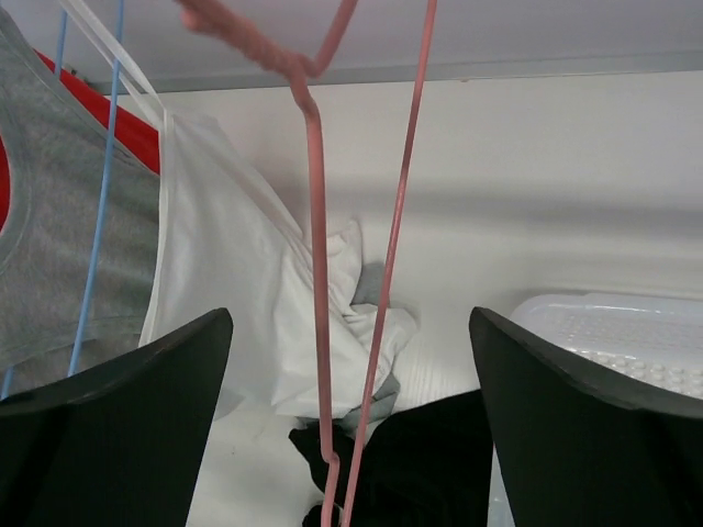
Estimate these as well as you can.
Distance the end effector must still advance to come level with the strap at pixel (84, 24)? Give it in metres. Leave out the unit. 0.215
Which way to the strap at pixel (84, 24) from the tool tip, left or right? left
